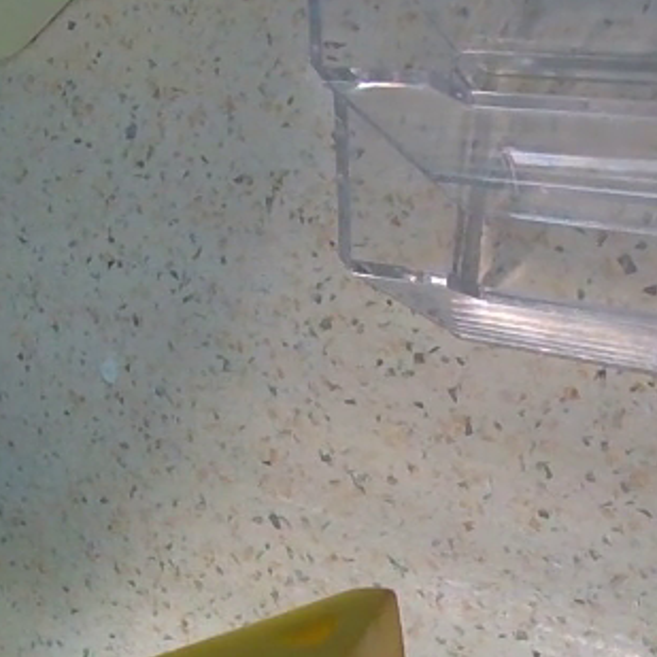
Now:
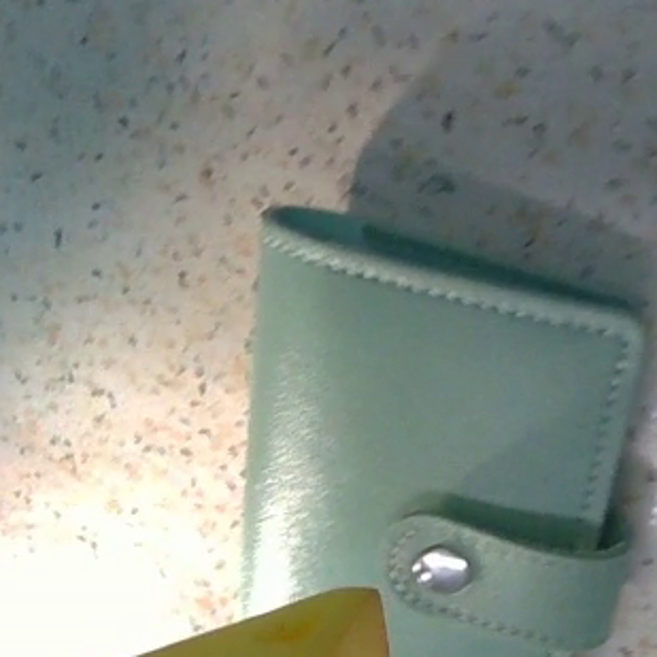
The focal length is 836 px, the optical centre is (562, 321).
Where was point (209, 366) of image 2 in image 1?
out of view
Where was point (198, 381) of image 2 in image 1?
out of view
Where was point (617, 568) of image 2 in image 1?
out of view
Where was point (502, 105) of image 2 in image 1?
hidden
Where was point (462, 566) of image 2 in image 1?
out of view
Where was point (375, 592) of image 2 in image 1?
on the gripper
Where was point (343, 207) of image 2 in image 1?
out of view
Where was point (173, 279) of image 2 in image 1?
out of view
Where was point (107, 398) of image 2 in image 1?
out of view
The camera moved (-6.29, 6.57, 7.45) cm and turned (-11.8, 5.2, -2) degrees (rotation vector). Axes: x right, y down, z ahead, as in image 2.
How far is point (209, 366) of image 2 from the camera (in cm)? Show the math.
In image 1: out of view, so can't triangulate
Depth by eye ≈ 18.6 cm
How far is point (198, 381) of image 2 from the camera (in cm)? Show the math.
In image 1: out of view, so can't triangulate
Depth by eye ≈ 18.9 cm
